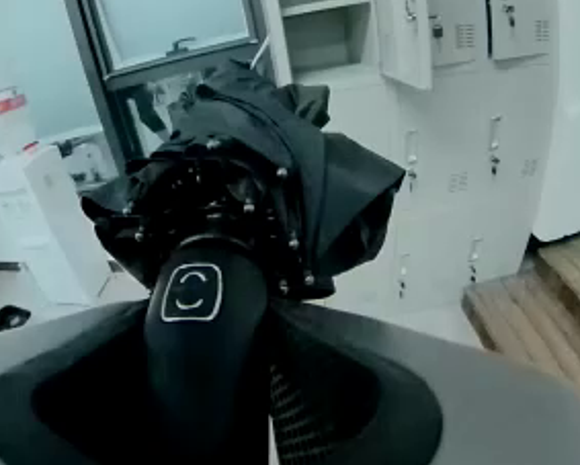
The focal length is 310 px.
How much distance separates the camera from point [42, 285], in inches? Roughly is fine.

About 54 in.

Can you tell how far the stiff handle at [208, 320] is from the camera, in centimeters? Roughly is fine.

About 9 cm.

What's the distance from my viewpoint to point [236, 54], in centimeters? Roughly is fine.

About 129 cm.

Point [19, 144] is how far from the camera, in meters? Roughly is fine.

About 1.01 m.

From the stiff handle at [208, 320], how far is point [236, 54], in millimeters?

About 1496 mm.

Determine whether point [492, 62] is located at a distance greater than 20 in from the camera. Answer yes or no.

Yes.

